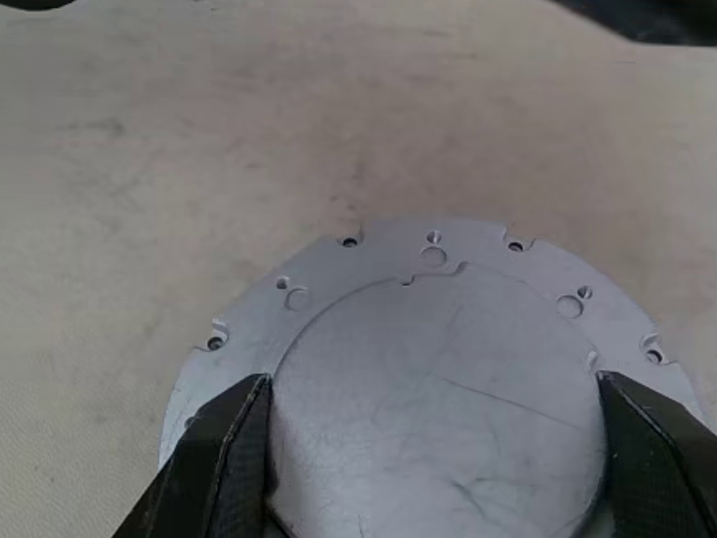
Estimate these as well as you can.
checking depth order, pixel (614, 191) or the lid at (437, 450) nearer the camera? the lid at (437, 450)
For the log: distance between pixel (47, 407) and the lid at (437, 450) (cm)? 9.1 centimeters
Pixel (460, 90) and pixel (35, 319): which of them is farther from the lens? pixel (460, 90)
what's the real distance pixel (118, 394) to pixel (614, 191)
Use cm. 13.3 centimeters
